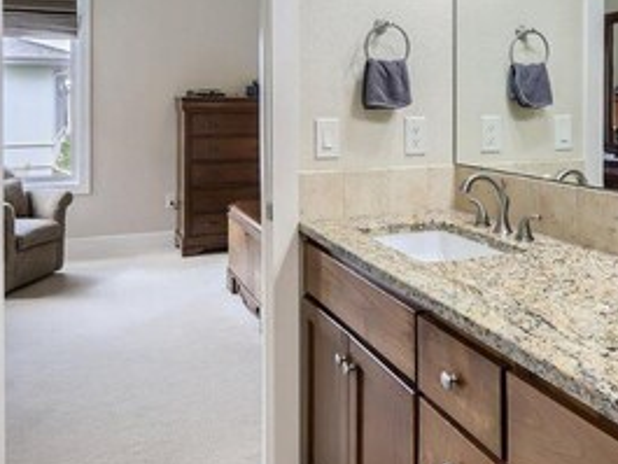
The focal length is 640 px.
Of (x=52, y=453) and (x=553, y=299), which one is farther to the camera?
(x=52, y=453)

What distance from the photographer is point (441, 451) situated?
1.29 meters

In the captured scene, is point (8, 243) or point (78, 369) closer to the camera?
point (78, 369)

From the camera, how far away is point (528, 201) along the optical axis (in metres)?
1.93

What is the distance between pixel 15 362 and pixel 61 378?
33 centimetres

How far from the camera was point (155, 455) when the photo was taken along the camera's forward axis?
2539mm

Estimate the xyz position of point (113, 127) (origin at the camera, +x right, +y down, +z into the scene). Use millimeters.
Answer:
(-1681, -950, 5658)

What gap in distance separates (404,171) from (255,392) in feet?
4.48

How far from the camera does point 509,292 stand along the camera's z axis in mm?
1283

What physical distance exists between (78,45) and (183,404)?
3723mm

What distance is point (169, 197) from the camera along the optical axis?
5892mm

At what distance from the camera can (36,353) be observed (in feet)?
11.5

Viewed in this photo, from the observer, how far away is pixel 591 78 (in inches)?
68.1

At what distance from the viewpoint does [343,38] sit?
6.60 ft

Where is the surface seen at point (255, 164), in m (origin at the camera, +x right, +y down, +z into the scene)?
(-0.44, -0.61, 5.50)

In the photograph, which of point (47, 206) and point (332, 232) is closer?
point (332, 232)

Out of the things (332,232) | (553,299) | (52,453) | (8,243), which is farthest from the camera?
(8,243)

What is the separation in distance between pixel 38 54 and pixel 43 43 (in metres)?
0.13

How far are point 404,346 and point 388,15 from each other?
117 centimetres

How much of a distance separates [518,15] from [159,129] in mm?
4309

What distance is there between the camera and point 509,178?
2.02m

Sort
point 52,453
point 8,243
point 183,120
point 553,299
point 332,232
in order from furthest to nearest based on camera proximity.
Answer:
point 183,120, point 8,243, point 52,453, point 332,232, point 553,299

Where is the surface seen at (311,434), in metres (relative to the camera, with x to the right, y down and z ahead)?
(0.02, 0.61, 2.08)
